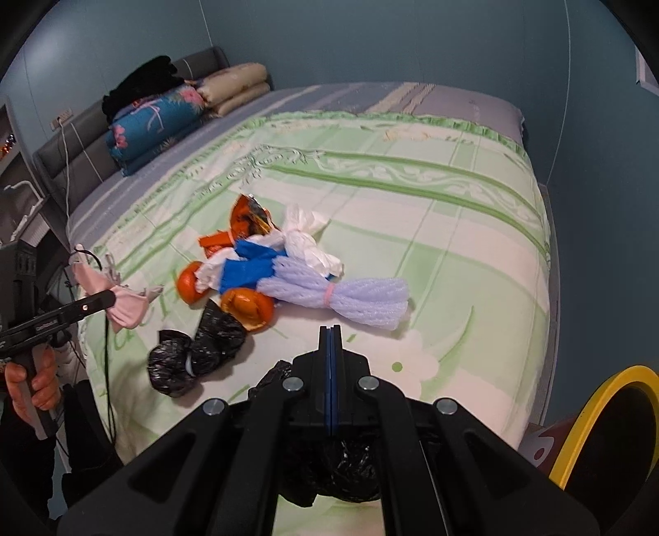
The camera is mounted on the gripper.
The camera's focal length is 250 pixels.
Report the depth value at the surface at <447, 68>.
About 96.9 cm from the camera.
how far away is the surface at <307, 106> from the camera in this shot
Looks like 102.0 cm.
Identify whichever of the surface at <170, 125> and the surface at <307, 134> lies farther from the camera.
I think the surface at <170, 125>.
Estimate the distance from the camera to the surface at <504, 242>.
I'd estimate 25.9 cm.
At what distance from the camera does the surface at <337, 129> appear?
59.7 cm from the camera.
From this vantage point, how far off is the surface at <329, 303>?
Approximately 24.0 cm.
